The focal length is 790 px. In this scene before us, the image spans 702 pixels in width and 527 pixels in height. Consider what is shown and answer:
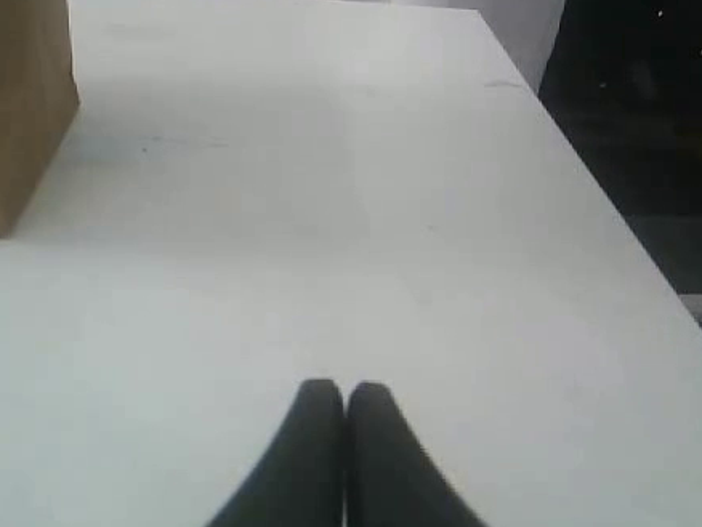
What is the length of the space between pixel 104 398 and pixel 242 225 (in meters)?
0.13

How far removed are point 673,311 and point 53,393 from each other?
0.30 m

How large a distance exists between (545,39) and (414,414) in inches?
24.43

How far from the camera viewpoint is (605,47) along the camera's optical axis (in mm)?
1866

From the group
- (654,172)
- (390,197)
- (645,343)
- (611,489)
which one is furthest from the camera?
(654,172)

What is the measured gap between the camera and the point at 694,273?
1388 millimetres

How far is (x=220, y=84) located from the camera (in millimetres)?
548

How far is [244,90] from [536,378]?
296 mm

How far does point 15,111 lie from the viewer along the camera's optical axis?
0.39 meters

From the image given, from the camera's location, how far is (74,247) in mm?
389

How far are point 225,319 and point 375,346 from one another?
0.07 metres

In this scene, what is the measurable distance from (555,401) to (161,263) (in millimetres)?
196

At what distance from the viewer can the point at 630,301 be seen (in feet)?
1.35

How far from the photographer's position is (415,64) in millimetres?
619

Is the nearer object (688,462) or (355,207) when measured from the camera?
(688,462)

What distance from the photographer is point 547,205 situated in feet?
1.56

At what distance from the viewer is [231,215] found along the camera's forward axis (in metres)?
0.43

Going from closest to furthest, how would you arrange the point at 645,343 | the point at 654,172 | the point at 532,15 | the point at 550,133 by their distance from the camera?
the point at 645,343 < the point at 550,133 < the point at 532,15 < the point at 654,172

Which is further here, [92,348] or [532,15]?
[532,15]

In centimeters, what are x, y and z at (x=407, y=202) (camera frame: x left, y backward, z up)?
(-3.3, -46.0, 3.6)

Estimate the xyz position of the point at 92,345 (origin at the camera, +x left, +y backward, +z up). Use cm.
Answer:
(11.1, -33.9, -3.5)

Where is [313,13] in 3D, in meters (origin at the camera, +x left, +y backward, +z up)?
(0.033, -0.679, 0.218)

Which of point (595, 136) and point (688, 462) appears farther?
point (595, 136)
